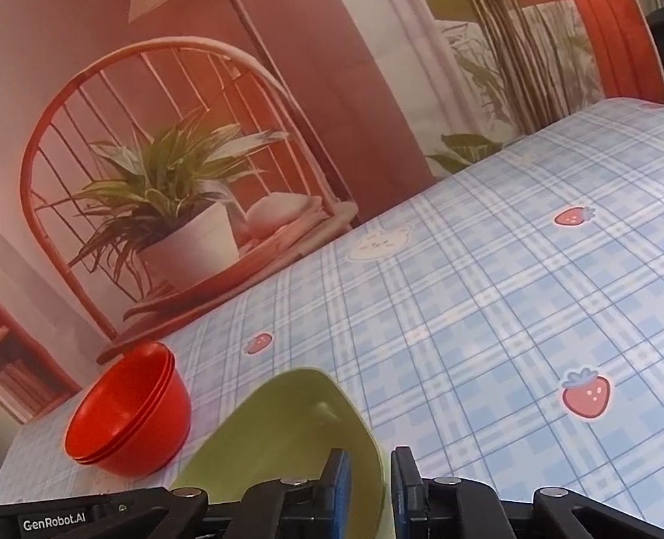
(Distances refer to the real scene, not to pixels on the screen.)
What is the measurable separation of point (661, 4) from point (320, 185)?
33.73 inches

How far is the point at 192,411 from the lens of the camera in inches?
14.94

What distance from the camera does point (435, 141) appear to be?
24.71 inches

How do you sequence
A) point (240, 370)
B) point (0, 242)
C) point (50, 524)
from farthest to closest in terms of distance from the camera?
point (0, 242)
point (240, 370)
point (50, 524)

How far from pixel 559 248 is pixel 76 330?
689 mm

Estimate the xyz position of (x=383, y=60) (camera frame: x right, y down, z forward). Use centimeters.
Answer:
(5.9, -26.5, 57.1)

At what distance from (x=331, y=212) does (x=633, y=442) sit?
1.740 ft

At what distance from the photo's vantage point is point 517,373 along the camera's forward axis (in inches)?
9.50

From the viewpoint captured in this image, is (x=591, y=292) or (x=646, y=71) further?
(x=646, y=71)

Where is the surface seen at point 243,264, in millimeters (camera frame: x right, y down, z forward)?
(-122, -9, 670)

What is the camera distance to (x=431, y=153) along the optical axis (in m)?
0.635

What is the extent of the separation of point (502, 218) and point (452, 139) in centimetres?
29.2

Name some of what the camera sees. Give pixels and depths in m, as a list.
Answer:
- green plate (287, 430): 0.190 m

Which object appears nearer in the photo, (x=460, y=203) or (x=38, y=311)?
(x=460, y=203)

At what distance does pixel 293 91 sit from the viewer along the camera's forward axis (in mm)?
579

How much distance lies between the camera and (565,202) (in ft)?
1.119

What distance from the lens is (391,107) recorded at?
60.2 centimetres

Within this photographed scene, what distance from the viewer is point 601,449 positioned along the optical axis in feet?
0.588
